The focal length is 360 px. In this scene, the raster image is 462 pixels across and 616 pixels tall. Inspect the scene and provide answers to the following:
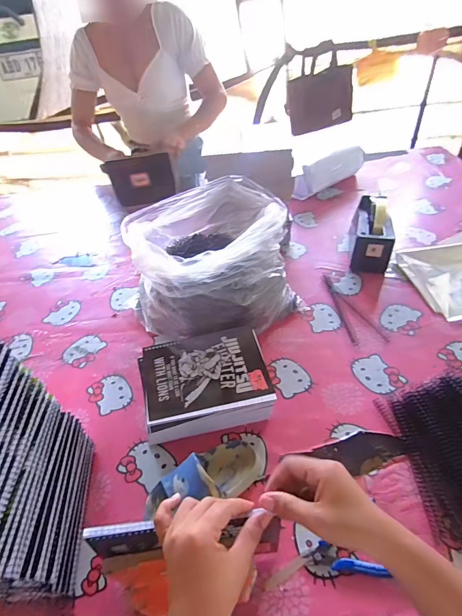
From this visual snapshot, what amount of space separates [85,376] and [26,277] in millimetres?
394

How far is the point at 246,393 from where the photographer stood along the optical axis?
0.561 meters

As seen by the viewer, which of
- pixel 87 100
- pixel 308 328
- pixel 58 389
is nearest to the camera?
pixel 58 389

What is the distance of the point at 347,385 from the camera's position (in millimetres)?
631

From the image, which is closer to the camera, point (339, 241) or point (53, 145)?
point (339, 241)

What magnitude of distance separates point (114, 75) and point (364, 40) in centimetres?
110.6

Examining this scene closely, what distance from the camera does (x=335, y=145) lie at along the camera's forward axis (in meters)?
1.802

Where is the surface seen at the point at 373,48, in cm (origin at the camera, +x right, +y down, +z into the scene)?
(59.0, -108.2, 158.3)

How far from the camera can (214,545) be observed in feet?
0.995

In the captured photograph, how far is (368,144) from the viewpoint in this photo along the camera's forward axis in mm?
1794

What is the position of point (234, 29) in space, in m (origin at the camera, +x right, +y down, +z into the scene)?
(0.011, -1.140, 1.524)

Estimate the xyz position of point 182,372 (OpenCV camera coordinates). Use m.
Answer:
(-0.081, 0.107, 0.593)

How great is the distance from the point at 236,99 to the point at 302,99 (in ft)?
0.968

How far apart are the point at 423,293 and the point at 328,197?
0.466 m

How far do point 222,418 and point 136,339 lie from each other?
258mm

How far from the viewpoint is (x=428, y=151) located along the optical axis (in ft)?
4.083

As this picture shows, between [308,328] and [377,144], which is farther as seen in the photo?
[377,144]

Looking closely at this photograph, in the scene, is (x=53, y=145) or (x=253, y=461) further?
(x=53, y=145)

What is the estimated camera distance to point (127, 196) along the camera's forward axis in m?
1.097

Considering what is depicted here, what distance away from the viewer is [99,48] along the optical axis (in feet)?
3.764

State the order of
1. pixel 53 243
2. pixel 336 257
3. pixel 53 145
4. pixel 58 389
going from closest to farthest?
1. pixel 58 389
2. pixel 336 257
3. pixel 53 243
4. pixel 53 145

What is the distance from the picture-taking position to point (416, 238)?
951mm

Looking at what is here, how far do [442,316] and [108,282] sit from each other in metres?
0.730
